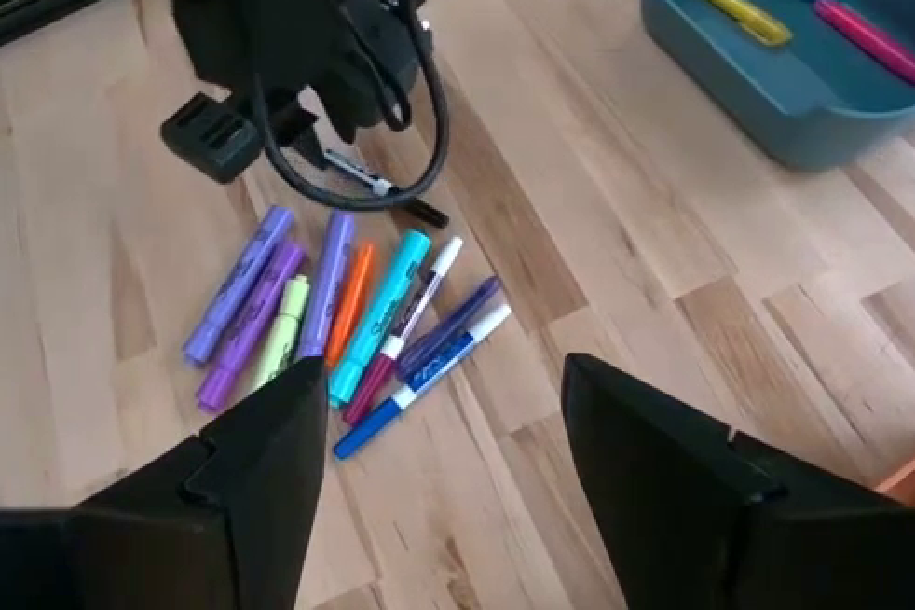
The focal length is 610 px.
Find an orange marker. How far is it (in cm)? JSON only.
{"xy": [366, 254], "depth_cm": 40.2}
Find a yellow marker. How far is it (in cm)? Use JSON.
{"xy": [763, 25], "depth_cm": 41.1}
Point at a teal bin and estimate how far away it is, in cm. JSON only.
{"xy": [787, 84], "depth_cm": 40.1}
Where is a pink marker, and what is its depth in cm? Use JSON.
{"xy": [861, 32], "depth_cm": 39.4}
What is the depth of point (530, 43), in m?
0.454
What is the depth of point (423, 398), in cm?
36.8
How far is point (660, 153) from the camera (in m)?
0.400
